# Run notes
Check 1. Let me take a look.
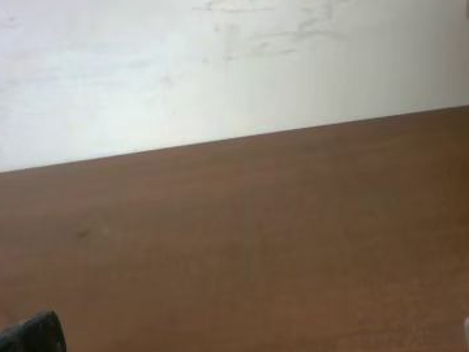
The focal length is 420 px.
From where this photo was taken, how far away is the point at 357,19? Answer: About 55.3 cm from the camera.
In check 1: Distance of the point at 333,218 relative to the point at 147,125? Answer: Approximately 32.8 cm.
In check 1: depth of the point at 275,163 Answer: That's 53.8 cm.
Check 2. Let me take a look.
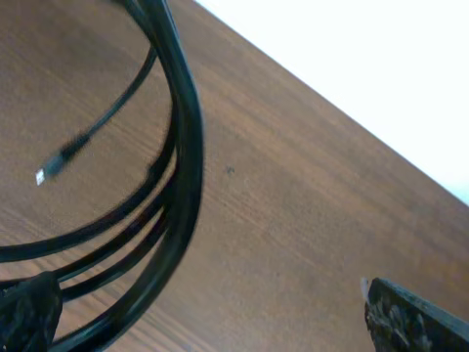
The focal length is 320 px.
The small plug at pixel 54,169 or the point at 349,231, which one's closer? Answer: It's the small plug at pixel 54,169.
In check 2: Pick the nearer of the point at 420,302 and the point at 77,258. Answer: The nearer one is the point at 420,302.
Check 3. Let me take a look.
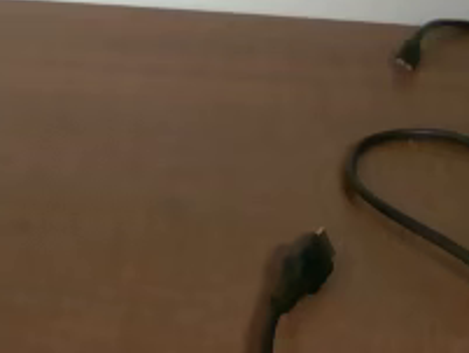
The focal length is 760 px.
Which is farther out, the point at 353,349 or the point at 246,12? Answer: My answer is the point at 246,12.
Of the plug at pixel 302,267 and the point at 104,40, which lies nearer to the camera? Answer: That's the plug at pixel 302,267.
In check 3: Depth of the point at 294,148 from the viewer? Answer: 46.3 cm or so.
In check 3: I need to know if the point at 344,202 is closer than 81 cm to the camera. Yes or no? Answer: yes
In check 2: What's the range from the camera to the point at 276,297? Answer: That's 38.5 cm.
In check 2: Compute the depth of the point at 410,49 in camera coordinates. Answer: Close to 39.0 cm.
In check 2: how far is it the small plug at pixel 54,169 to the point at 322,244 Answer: The distance is about 34.3 cm.
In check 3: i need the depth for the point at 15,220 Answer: About 38.5 cm from the camera.
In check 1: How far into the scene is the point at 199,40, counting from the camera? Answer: Depth: 56.9 cm.
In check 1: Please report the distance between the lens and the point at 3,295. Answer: Close to 40.1 cm.
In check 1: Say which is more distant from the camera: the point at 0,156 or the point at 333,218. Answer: Probably the point at 0,156.
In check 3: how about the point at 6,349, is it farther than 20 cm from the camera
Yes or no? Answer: yes
